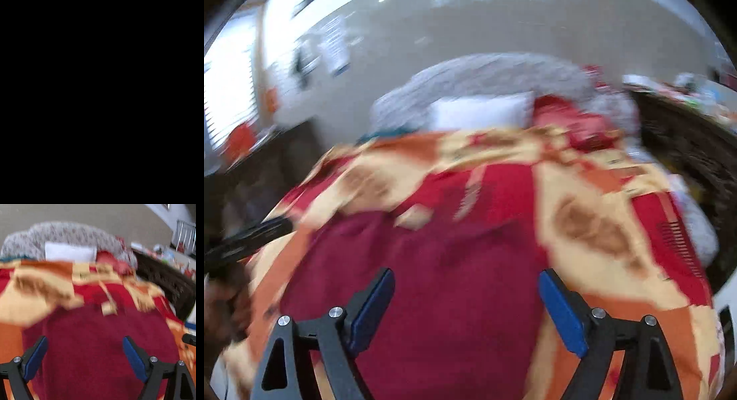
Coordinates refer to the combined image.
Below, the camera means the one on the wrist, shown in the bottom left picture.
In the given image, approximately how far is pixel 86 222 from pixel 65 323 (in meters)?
1.170

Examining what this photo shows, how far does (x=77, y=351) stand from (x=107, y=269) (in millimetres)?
484

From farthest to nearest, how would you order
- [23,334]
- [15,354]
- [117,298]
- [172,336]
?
1. [117,298]
2. [172,336]
3. [23,334]
4. [15,354]

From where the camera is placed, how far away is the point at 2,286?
0.780 feet

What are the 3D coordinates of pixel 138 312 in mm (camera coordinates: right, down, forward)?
(127, 30, 318)

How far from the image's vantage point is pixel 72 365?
16.5 cm

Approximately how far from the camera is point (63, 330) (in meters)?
0.205

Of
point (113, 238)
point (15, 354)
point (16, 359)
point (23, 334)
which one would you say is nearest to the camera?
point (16, 359)

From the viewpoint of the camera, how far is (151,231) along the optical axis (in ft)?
4.311

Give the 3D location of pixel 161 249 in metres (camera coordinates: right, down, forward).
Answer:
(1.050, -0.848, 1.353)

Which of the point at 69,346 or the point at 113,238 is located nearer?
the point at 69,346

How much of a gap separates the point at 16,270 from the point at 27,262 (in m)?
0.089

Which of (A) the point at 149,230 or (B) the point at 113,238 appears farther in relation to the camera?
(A) the point at 149,230

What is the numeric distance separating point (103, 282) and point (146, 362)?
448 millimetres

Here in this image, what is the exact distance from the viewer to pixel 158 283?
1072 millimetres

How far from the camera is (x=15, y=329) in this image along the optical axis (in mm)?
173

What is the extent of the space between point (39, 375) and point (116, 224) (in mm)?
1471

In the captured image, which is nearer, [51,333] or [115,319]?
[51,333]

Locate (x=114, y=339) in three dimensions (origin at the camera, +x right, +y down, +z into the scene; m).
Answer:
(0.041, 0.085, 0.239)

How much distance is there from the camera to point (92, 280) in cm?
48.1

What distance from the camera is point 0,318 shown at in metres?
0.165

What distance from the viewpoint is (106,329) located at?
0.250 m

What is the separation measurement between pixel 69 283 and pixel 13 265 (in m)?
0.264
